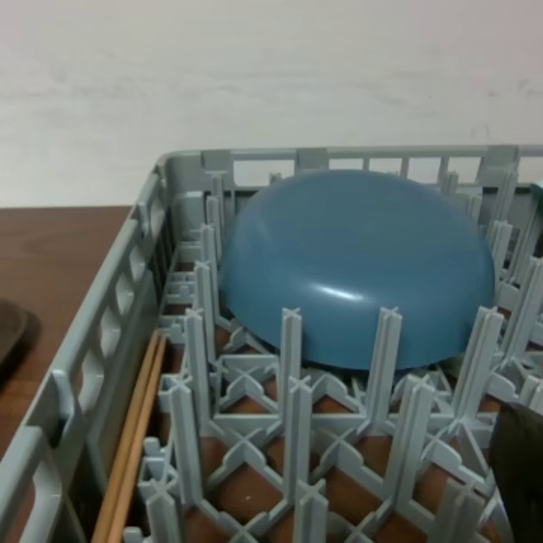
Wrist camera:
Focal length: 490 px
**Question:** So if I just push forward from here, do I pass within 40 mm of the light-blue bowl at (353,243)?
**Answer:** No

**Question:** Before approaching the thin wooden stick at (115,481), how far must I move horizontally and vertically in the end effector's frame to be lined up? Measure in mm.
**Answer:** 66 mm left, then 131 mm down

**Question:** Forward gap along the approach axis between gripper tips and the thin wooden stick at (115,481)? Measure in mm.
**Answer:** About 110 mm

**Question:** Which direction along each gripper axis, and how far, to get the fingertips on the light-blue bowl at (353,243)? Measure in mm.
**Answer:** 70 mm right, then 44 mm down, then 221 mm forward

